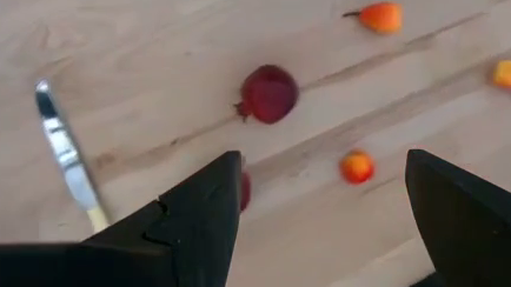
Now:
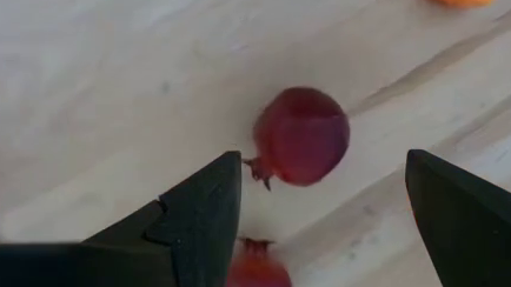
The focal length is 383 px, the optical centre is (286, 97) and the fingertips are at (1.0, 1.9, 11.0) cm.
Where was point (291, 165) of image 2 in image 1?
[261, 110]
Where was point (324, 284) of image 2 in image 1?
[271, 200]
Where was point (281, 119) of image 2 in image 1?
[258, 82]
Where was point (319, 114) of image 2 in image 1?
[282, 82]
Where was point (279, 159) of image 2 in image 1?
[254, 106]
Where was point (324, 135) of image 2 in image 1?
[283, 94]
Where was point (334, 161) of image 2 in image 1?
[288, 110]
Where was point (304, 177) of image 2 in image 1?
[269, 118]
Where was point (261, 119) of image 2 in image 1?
[246, 81]
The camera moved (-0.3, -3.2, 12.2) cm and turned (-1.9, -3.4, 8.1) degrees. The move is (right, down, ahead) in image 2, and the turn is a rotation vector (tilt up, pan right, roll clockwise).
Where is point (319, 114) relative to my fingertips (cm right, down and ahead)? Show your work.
Match in image 1: (282, 82)
Lens distortion: small
With the camera's turn undone = (282, 82) rotated by (1.9, 3.4, -8.1) degrees = (302, 68)
Shift in y = 68 - 114 = -46 px
Pixels from centre = 68 - 97 = -29 px
Depth = (focal length * move down - pixels from centre * move ahead) / shift = (383 * (-3.2) - (-29) * 12.2) / (-46) = (-1225.6 - (-353.8)) / (-46) = -871.8 / (-46) = 19.0 cm
Right of the camera = (x - centre x) * depth / focal length = (319 - 286) * 19.0 / 383 = 1.6 cm
Down from the camera = (y - centre y) * depth / focal length = (114 - 97) * 19.0 / 383 = 0.8 cm
From the fingertips = (right, down, depth) - fingertips = (1.6, 0.8, 19.0) - (1.0, 1.9, 11.0) = (0.6, -1.1, 8.0) cm
Is that point where the fingertips would close? no
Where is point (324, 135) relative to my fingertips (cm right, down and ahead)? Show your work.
Match in image 1: (283, 94)
Lens distortion: small
With the camera's turn undone = (283, 94) rotated by (1.9, 3.4, -8.1) degrees = (304, 80)
Shift in y = 80 - 135 = -55 px
Pixels from centre = 80 - 97 = -17 px
Depth = (focal length * move down - pixels from centre * move ahead) / shift = (383 * (-3.2) - (-17) * 12.2) / (-55) = (-1225.6 - (-207.4)) / (-55) = -1018.2 / (-55) = 18.5 cm
Right of the camera = (x - centre x) * depth / focal length = (324 - 286) * 18.5 / 383 = 1.8 cm
Down from the camera = (y - centre y) * depth / focal length = (135 - 97) * 18.5 / 383 = 1.8 cm
From the fingertips = (right, down, depth) - fingertips = (1.8, 1.8, 18.5) - (1.0, 1.9, 11.0) = (0.8, -0.1, 7.5) cm
Is that point where the fingertips would close? no
